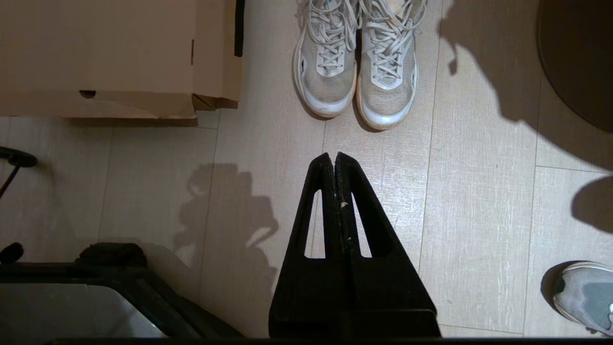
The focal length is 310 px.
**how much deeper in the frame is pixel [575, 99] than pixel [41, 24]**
Roughly 0.112 metres.

